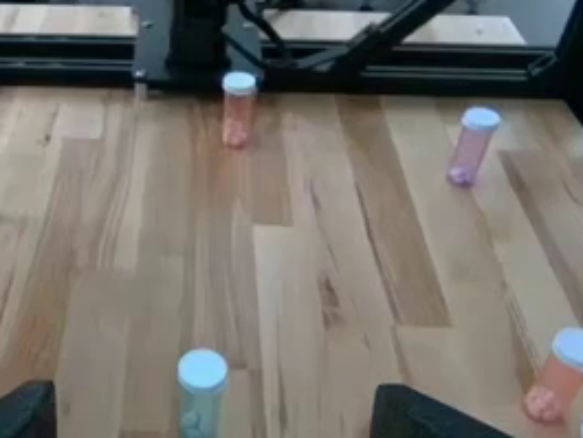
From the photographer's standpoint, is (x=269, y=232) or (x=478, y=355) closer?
(x=478, y=355)

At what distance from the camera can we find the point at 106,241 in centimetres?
52.7

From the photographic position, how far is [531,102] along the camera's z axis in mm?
754

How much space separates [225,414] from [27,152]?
317mm

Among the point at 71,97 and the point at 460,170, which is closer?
the point at 460,170

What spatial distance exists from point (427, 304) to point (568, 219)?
16.7 cm

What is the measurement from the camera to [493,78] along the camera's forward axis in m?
0.747

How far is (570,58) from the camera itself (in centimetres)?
73.5

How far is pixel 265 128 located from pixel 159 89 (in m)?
0.111

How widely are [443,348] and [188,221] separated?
21.0 cm

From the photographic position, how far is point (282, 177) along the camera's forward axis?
0.614 m

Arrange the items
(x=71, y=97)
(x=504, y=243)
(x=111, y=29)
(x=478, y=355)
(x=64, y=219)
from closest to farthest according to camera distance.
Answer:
(x=478, y=355), (x=64, y=219), (x=504, y=243), (x=71, y=97), (x=111, y=29)

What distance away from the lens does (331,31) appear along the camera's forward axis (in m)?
0.780

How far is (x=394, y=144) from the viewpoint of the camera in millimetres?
671

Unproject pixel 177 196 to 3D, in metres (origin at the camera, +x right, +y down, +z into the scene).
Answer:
(-0.094, -0.018, 0.577)

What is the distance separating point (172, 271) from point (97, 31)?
0.371m

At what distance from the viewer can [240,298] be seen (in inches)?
19.67

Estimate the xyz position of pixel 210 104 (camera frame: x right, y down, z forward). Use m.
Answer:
(-0.080, -0.108, 0.692)

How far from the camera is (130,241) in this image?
0.530m

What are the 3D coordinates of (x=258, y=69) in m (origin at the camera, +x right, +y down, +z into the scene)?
(-0.035, -0.142, 0.706)

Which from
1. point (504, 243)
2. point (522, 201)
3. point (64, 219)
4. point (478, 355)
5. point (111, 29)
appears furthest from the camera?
point (111, 29)

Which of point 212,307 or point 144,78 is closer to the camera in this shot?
point 212,307

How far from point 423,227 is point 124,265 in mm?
236
